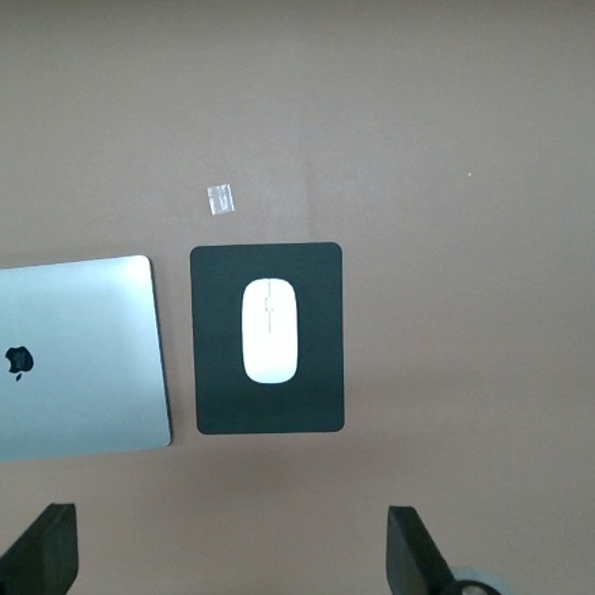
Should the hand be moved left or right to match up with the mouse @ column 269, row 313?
right
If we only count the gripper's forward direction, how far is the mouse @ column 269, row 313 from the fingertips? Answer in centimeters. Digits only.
40.5
